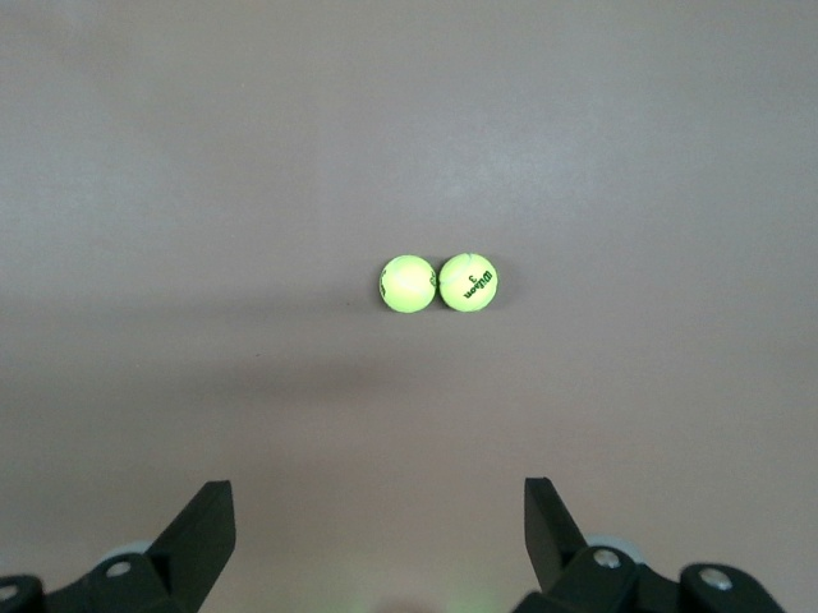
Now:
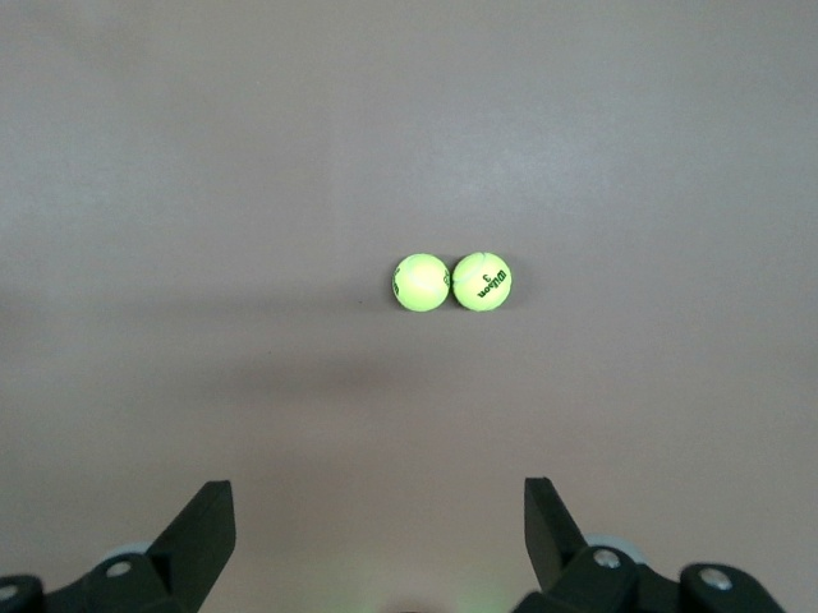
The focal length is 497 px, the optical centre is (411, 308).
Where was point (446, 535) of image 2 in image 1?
[436, 536]
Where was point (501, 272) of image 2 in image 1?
[487, 273]
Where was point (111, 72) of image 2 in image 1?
[95, 75]
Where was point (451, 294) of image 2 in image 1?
[438, 295]
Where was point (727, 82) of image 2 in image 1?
[707, 84]
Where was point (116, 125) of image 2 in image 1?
[100, 129]
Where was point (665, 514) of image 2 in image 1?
[652, 510]
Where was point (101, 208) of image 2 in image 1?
[86, 212]
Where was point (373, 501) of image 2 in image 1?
[363, 502]
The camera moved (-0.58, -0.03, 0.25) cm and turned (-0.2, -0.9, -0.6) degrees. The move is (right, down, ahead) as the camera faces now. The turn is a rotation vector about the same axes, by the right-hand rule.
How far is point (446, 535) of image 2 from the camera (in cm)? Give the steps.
In image 1: (436, 536)
Lens distortion: small
With the camera's turn undone = (436, 536) rotated by (0.2, 0.9, 0.6) degrees = (441, 534)
Shift in x = 441 − 446 = -5 px, too small to triangulate
Estimated depth ≈ 67.9 cm
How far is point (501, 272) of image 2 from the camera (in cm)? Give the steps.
In image 1: (487, 273)
Lens distortion: small
With the camera's turn undone = (487, 273) rotated by (0.2, 0.9, 0.6) degrees = (495, 272)
Shift in x = 495 − 501 = -6 px, too small to triangulate
Estimated depth ≈ 55.8 cm
